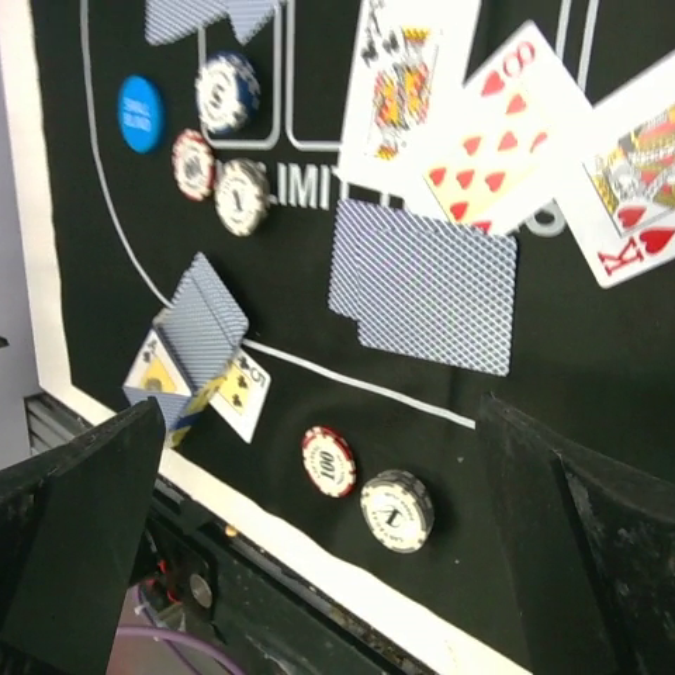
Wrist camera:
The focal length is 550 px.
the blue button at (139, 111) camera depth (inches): 15.3
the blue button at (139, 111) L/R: left
